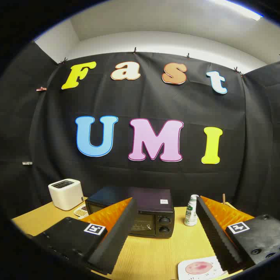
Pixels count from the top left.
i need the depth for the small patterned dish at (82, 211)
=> About 21.2 in.
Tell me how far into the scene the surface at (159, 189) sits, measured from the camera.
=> About 21.6 in.
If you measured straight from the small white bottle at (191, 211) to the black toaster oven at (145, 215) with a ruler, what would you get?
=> About 9.0 in.
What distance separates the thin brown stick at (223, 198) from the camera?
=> About 18.6 in.
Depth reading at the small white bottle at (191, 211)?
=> About 17.3 in.
